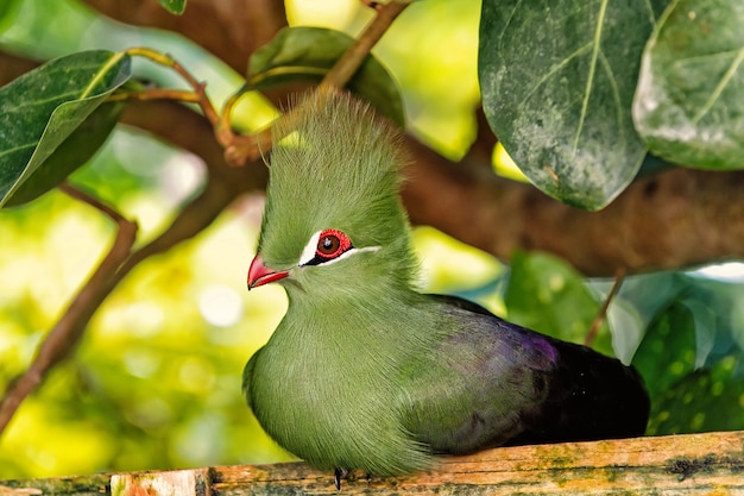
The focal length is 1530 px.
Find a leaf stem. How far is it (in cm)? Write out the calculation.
Location: (183, 74)
Edges: (136, 46), (219, 118)
Span in the image = √((219 − 136)² + (118 − 46)²) = 110 px
True span ≈ 5.0 cm
Distance = focal length × true span / span in the image = 1530 × 5.0 / 110 = 69.5 cm
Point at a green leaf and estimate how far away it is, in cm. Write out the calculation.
Location: (317, 63)
Edges: (257, 50), (397, 89)
Span in the image = √((397 − 257)² + (89 − 50)²) = 145 px
True span ≈ 7.0 cm
Distance = focal length × true span / span in the image = 1530 × 7.0 / 145 = 73.9 cm
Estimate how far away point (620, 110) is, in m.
0.583
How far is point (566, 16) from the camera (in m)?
0.590
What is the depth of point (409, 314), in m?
0.641
